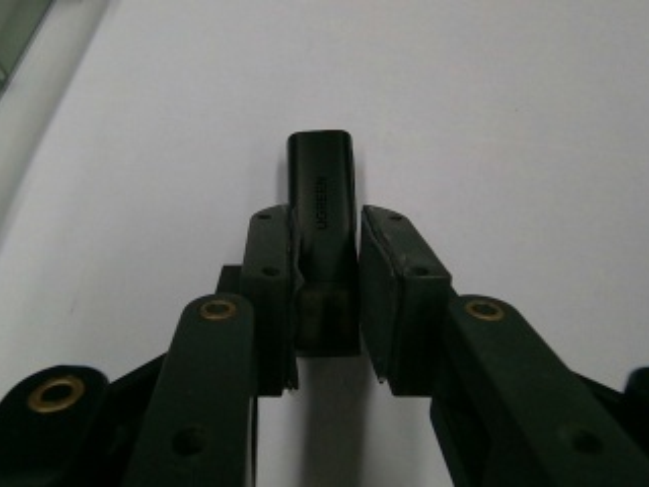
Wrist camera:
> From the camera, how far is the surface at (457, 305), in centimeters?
7.4 cm
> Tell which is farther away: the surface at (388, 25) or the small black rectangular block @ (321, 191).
The surface at (388, 25)
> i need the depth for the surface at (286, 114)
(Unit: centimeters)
14.1 cm
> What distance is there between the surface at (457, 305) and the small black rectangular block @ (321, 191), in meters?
0.044 m
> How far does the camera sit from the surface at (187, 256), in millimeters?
118 mm
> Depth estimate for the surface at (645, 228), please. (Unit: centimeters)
13.1 cm
